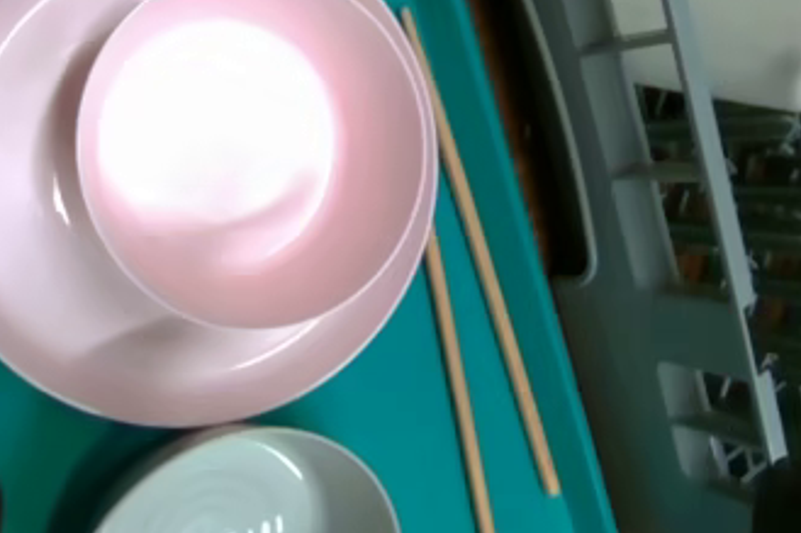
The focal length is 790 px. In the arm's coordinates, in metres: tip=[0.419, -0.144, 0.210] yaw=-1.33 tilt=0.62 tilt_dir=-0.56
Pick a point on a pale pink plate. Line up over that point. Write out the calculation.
Pale pink plate: pixel (142, 366)
Where the gripper would land: (108, 282)
Error right in the image ≈ 0.011 m
Error up in the image ≈ -0.031 m
Image right, in the arm's axes = (cos(yaw), sin(yaw)) = (cos(-1.33), sin(-1.33)) = (0.238, -0.971)
Image up, in the arm's axes = (-sin(yaw), cos(yaw)) = (0.971, 0.238)
Move = error right · image right + error up · image up = 0.011 · (0.238, -0.971) + (-0.031) · (0.971, 0.238) = (-0.027, -0.018) m
New position = tip + move = (0.419, -0.144) + (-0.027, -0.018) = (0.392, -0.162) m
Length of the move = √((-0.027)² + (-0.018)²) = 0.032 m
Lined up before moving (within 0.02 m)? 0.032 ≥ 0.02, so no
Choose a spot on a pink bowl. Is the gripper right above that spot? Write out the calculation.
Pink bowl: pixel (256, 159)
Where the gripper would land: (108, 282)
Error right in the image ≈ 0.054 m
Error up in the image ≈ 0.043 m
Image right, in the arm's axes = (cos(yaw), sin(yaw)) = (cos(-1.33), sin(-1.33)) = (0.238, -0.971)
Image up, in the arm's axes = (-sin(yaw), cos(yaw)) = (0.971, 0.238)
Move = error right · image right + error up · image up = 0.054 · (0.238, -0.971) + 0.043 · (0.971, 0.238) = (0.055, -0.042) m
New position = tip + move = (0.419, -0.144) + (0.055, -0.042) = (0.474, -0.186) m
Length of the move = √(0.055² + (-0.042)²) = 0.069 m
Lined up (within 0.02 m)? 0.069 ≥ 0.02, so no
